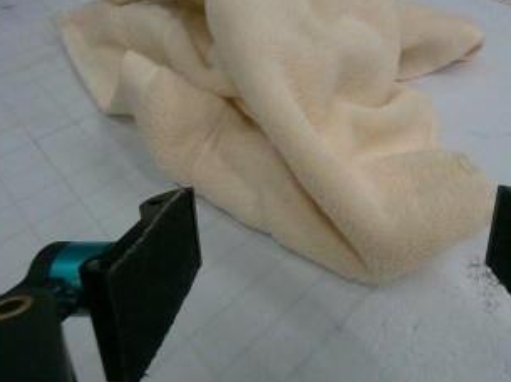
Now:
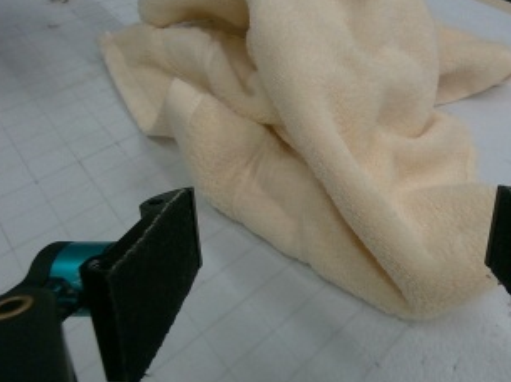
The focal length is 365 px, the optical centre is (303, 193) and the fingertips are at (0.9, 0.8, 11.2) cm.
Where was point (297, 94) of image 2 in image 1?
[250, 60]
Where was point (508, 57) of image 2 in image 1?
[471, 31]
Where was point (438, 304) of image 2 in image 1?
[395, 264]
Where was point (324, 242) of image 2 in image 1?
[283, 210]
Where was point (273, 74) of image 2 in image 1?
[227, 42]
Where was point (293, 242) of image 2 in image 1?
[254, 212]
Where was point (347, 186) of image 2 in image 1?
[302, 150]
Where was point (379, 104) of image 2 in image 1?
[337, 72]
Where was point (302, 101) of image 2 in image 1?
[255, 67]
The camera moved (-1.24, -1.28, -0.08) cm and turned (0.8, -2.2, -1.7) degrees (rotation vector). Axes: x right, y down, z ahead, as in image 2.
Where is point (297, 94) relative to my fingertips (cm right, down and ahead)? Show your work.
Match in image 1: (250, 60)
Lens distortion: small
Corrected for the turn = (250, 60) rotated by (-0.8, 2.2, 1.7) degrees = (268, 65)
Disparity in x = 268 - 297 = -29 px
Pixels from centre = 268 - 303 = -35 px
Depth = (focal length · move right - pixels from centre · move ahead) / disparity = (365 · (-1.24) - (-35) · (-0.08)) / (-29) = (-452.6 - 2.8) / (-29) = -455.4 / (-29) = 15.7 cm
Right of the camera = (x - centre x) · depth / focal length = (297 - 303) · 15.7 / 365 = -0.3 cm
Down from the camera = (y - centre y) · depth / focal length = (94 - 193) · 15.7 / 365 = -4.3 cm
From the fingertips = (right, down, depth) - fingertips = (-0.3, -4.3, 15.7) - (0.9, 0.8, 11.2) = (-1.2, -5.1, 4.5) cm
Between the fingers? no
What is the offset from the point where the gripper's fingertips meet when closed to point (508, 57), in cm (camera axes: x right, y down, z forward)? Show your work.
Match in image 1: (471, 31)
Lens distortion: small
Corrected for the turn = (471, 31) rotated by (-0.8, 2.2, 1.7) degrees = (492, 39)
Disparity in y = 39 - 57 = -18 px
Pixels from centre = 39 - 193 = -154 px
Depth = (focal length · move down - pixels from centre · move ahead) / disparity = (365 · (-1.28) - (-154) · (-0.08)) / (-18) = (-467.2 - 12.32) / (-18) = -479.52 / (-18) = 26.6 cm
Right of the camera ≈ 15.1 cm
Down from the camera ≈ -10.0 cm
From the fingertips = (right, down, depth) - fingertips = (15.1, -10.0, 26.6) - (0.9, 0.8, 11.2) = (14.2, -10.8, 15.4) cm
Between the fingers? no
